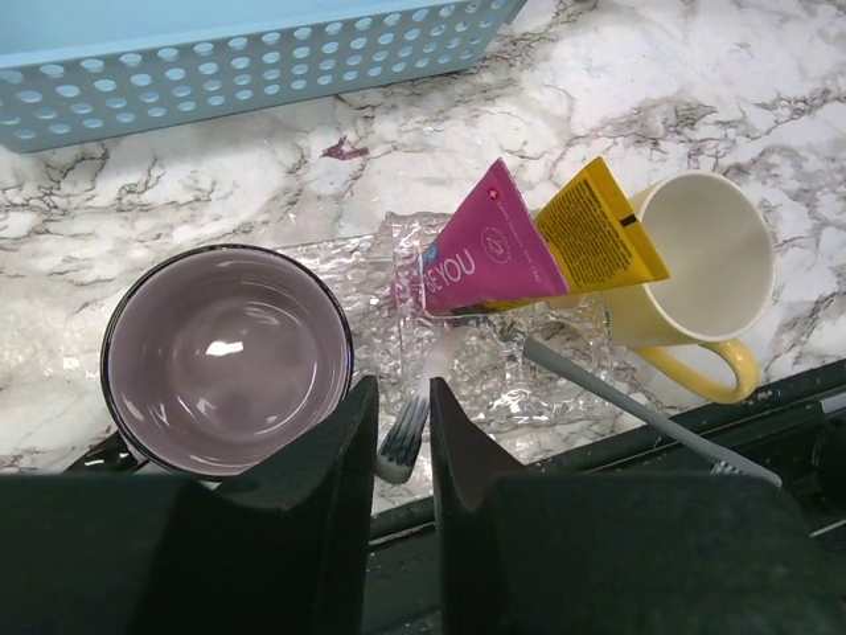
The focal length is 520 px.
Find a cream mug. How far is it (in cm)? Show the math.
Location: (706, 228)
Endpoints: (674, 379), (707, 174)
Span in pixels = sqrt((707 - 674)**2 + (379 - 174)**2) = 208 px
Real span ~ 11.1 cm
Distance = focal length * real span / span in pixels = 520 * 11.1 / 208 = 27.8 cm
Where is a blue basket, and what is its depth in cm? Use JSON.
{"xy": [93, 69], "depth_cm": 20.9}
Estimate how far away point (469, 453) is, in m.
0.090
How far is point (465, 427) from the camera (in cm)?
10.3
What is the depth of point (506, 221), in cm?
16.6
